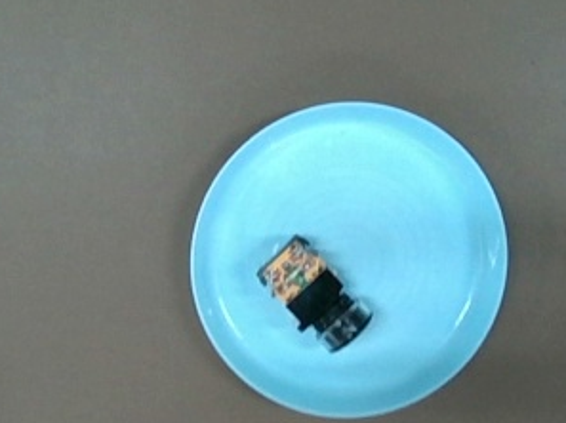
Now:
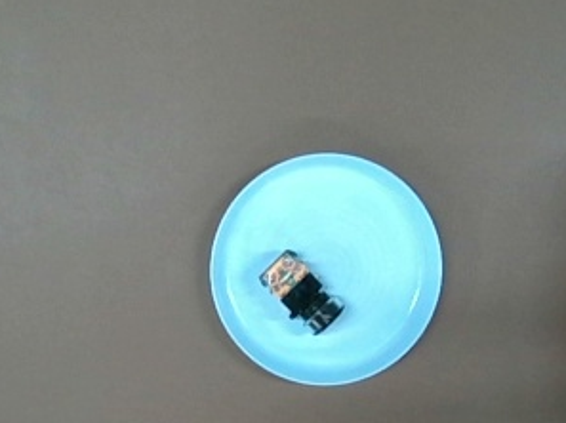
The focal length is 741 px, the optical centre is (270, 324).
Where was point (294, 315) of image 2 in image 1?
[304, 326]
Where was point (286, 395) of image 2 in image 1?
out of view
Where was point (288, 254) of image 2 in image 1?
[297, 242]
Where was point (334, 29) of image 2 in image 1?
out of view
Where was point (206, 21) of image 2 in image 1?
out of view
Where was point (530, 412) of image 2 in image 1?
out of view
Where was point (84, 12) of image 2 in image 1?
out of view
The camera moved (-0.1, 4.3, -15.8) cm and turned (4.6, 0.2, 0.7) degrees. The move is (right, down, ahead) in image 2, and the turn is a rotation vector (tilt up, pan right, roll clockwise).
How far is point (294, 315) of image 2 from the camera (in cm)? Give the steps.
Match in image 1: (304, 326)
Lens distortion: small
Corrected for the turn = (304, 326) rotated by (-4.6, -0.2, -0.7) degrees = (302, 385)
Shift in y = 385 - 315 = 70 px
Pixels from centre = 385 - 324 = 61 px
Depth = (focal length * move down - pixels from centre * move ahead) / shift = (741 * 4.3 - 61 * (-15.8)) / 70 = (3186.3 - (-963.8)) / 70 = 4150.1 / 70 = 59.3 cm
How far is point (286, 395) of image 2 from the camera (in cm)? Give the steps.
Match in image 1: out of view, so can't triangulate
Depth by eye ≈ 62.6 cm
